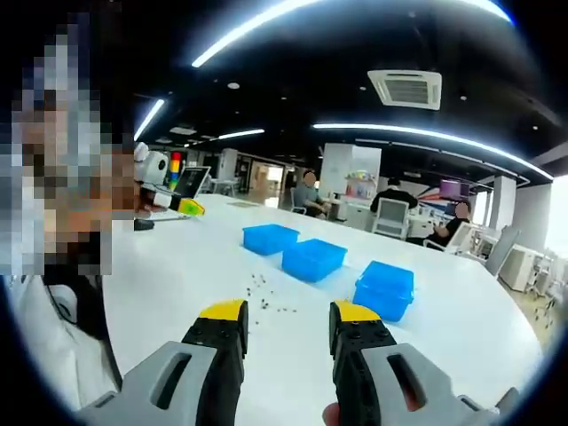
the white table at (x=177, y=266) depth estimate = 1.2 feet
more remote of the spot at (x=309, y=132) and the spot at (x=226, y=88) = the spot at (x=309, y=132)
spatial distance the white table at (x=177, y=266) to the spot at (x=351, y=60) = 8.3 feet
measured depth of the spot at (x=339, y=238) = 2.8 feet
the spot at (x=226, y=88)–the spot at (x=381, y=222) distance = 11.2 feet
the spot at (x=381, y=222) depth from viewpoint = 7.9 feet
